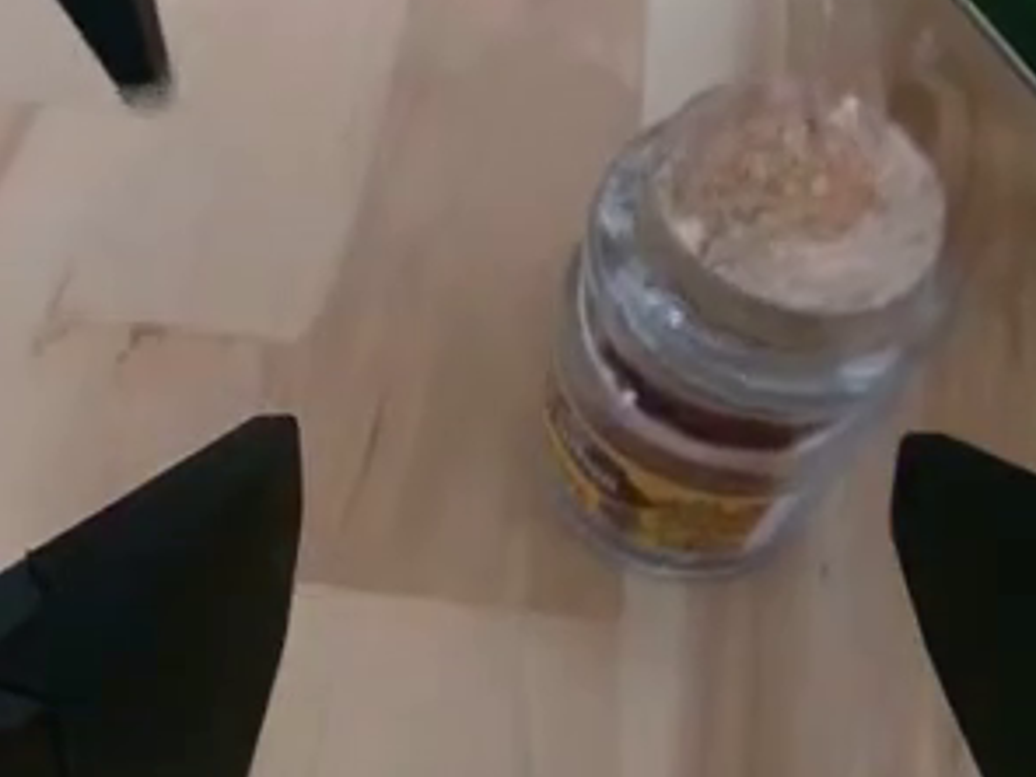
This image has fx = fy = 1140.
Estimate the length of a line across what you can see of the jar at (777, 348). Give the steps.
Physical size ≈ 3.7 cm
Edges: (580, 250), (890, 405)
Size in pixels = √((890 − 580)² + (405 − 250)²) = 347 px
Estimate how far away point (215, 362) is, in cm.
16.6
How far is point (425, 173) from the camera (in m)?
0.188
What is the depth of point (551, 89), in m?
0.200
